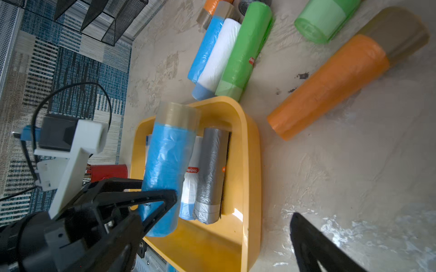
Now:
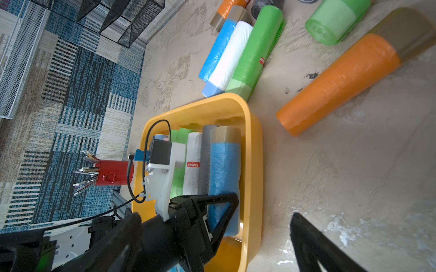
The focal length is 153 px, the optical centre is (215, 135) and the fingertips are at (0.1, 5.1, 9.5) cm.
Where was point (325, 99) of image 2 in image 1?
[315, 101]
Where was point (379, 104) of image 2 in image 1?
[369, 106]
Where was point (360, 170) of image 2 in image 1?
[351, 172]
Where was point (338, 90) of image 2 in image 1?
[328, 93]
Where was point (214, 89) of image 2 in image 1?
[204, 91]
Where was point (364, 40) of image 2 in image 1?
[354, 41]
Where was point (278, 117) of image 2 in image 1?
[269, 121]
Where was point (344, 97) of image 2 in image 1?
[334, 99]
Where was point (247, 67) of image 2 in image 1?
[237, 68]
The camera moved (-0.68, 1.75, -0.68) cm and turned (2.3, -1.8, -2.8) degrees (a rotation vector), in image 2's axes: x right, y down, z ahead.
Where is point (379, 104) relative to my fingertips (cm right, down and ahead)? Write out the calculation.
In image 1: (369, 106)
Lens distortion: small
Without the rotation = (369, 106) rotated by (-2.3, 1.8, 2.8) degrees = (379, 119)
Shift in y = 119 - 104 = 15 px
Pixels from centre = 119 - 135 = -16 px
Depth = (focal length * move down - pixels from centre * move ahead) / shift = (153 * 1.75 - (-16) * (-0.68)) / 15 = (267.75 - 10.88) / 15 = 256.87 / 15 = 17.1 cm
Right of the camera: about 18.5 cm
Down from the camera: about -3.2 cm
Offset = (right, down, depth) - fingertips = (18.5, -3.2, 17.1) - (0.1, 5.1, 9.5) = (18.4, -8.3, 7.6) cm
If I closed now, would that point be between the fingertips? no
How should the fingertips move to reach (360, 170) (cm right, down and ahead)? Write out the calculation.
In image 1: (351, 172)
Lens distortion: small
Without the rotation = (351, 172) rotated by (-2.3, 1.8, 2.8) degrees = (359, 187)
Shift in y = 187 - 170 = 17 px
Pixels from centre = 187 - 135 = 52 px
Depth = (focal length * move down - pixels from centre * move ahead) / shift = (153 * 1.75 - 52 * (-0.68)) / 17 = (267.75 - (-35.36)) / 17 = 303.11 / 17 = 17.8 cm
Right of the camera: about 17.0 cm
Down from the camera: about 3.8 cm
Offset = (right, down, depth) - fingertips = (17.0, 3.8, 17.8) - (0.1, 5.1, 9.5) = (16.9, -1.3, 8.3) cm
If I closed now, would that point be between the fingertips? no
